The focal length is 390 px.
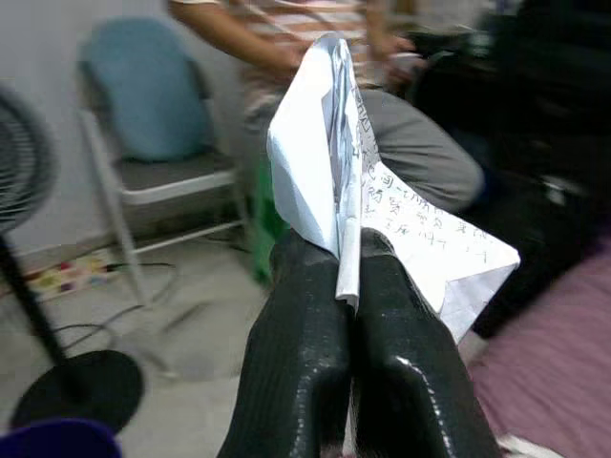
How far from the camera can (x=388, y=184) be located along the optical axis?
5.36 inches

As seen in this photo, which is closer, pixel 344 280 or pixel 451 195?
pixel 344 280

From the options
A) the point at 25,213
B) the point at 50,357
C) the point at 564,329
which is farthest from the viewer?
the point at 50,357

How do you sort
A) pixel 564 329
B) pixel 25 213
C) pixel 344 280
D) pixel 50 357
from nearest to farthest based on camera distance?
pixel 344 280 → pixel 564 329 → pixel 25 213 → pixel 50 357

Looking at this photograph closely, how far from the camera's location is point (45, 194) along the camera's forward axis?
2.226 feet

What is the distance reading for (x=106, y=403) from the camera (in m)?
0.936

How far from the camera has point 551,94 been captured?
951 mm

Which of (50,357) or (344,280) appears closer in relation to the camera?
(344,280)

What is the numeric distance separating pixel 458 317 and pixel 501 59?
3.784ft

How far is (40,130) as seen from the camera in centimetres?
65.4

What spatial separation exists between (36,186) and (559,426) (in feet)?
2.742

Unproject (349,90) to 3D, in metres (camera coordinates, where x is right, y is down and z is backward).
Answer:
(0.011, -0.035, -0.097)

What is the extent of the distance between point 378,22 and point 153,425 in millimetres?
1124

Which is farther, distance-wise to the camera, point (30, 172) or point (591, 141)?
point (591, 141)

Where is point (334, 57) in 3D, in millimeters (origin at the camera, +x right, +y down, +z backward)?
(8, -43, -97)

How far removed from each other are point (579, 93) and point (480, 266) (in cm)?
102.4

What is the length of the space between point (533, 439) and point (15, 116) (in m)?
0.851

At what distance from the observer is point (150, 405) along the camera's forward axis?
0.954 meters

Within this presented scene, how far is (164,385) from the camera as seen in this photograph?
1.003 m

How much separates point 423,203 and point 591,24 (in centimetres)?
105.0

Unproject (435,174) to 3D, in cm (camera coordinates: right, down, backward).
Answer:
(30.9, -12.7, -91.1)

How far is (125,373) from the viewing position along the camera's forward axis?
100.7 cm

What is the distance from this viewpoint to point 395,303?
0.062 meters
